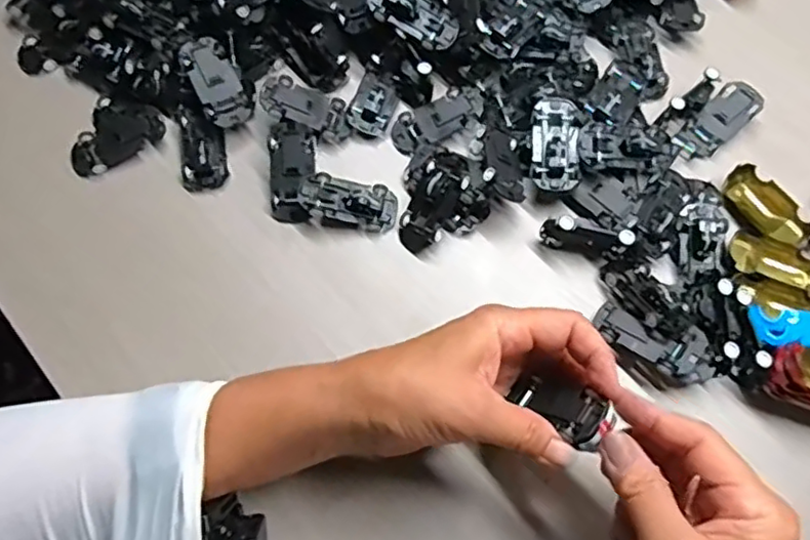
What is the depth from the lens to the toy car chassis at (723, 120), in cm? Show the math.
Edge pixels: (683, 155), (753, 87)
True size across the view ≈ 7.0 cm
Size in pixels = √((753 − 683)² + (155 − 87)²) = 98 px
Focal length ≈ 640 px
Distance from the camera = focal length × true size ÷ size in pixels = 640 × 7.0 ÷ 98 = 45.7 cm
